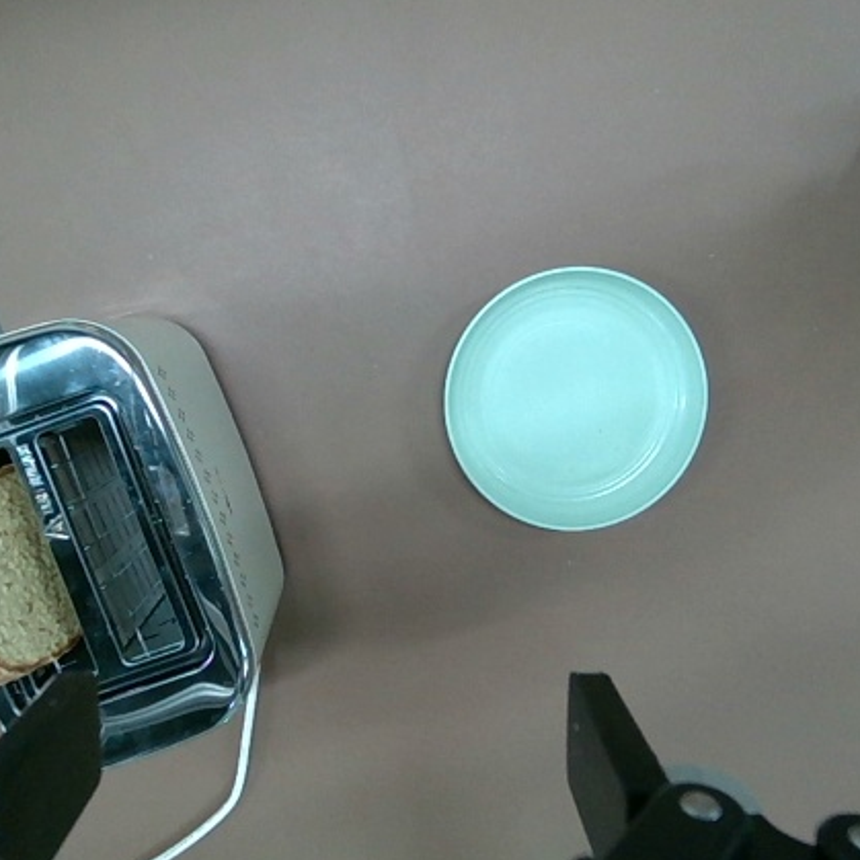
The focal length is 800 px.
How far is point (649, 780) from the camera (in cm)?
11.4
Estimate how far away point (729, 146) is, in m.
0.599
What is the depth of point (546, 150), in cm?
59.6
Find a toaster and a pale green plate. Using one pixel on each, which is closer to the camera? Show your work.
Toaster: at (113, 419), depth ≈ 42.9 cm
Pale green plate: at (577, 378), depth ≈ 60.9 cm
Depths: 42.9 < 60.9
Closer: toaster
